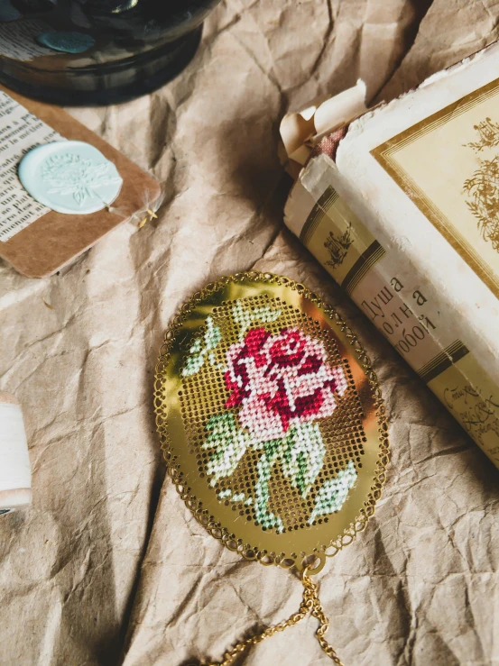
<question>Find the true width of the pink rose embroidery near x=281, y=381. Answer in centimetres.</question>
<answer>Approximately 3.2 centimetres.</answer>
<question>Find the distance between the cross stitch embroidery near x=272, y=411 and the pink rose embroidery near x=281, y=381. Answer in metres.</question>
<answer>Looks like 0.008 metres.</answer>
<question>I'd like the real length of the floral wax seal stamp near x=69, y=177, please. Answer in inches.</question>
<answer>Around 1.1 inches long.</answer>
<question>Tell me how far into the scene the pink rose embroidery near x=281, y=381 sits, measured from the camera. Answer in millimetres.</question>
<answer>Close to 206 millimetres.</answer>
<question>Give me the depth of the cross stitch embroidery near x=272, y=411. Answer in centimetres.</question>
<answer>Around 20.3 centimetres.</answer>
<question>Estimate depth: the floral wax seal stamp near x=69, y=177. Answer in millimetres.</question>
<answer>216 millimetres, roughly.</answer>
